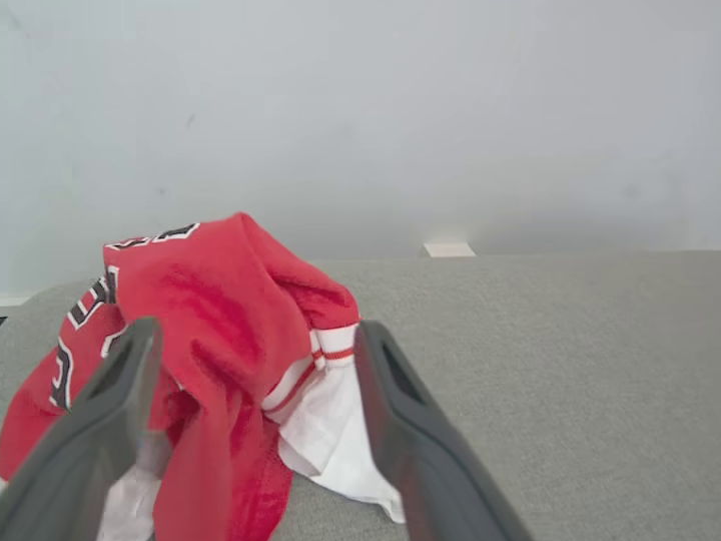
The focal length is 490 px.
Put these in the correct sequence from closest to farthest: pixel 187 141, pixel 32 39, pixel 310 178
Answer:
pixel 32 39
pixel 187 141
pixel 310 178

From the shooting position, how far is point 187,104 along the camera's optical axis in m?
0.455

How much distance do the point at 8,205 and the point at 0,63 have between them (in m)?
0.155

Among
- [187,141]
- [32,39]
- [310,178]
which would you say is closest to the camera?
[32,39]

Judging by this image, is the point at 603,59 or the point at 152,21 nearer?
the point at 152,21

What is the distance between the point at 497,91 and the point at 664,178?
31.0cm

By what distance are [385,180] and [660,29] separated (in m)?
0.306

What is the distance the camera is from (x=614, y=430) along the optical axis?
33.3 centimetres

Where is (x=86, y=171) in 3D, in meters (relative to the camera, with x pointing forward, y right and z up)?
(0.464, -0.282, 0.104)

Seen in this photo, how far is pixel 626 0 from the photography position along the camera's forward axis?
0.523 meters

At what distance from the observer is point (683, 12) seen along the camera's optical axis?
21.69 inches

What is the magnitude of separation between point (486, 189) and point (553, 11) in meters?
0.202

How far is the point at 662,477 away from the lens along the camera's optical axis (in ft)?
1.031

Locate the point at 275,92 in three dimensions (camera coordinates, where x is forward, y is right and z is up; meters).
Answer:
(0.477, -0.084, 0.173)

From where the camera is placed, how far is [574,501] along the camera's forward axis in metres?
0.285

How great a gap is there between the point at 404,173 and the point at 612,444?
0.365m

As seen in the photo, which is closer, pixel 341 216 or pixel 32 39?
pixel 32 39

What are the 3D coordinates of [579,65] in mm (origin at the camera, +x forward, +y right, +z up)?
(561, 220, 210)

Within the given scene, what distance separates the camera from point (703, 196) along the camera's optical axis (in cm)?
76.7

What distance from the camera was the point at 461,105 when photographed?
1.810 ft

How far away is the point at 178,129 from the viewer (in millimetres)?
468

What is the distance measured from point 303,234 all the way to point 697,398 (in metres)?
0.410

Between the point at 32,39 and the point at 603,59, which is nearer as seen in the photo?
the point at 32,39
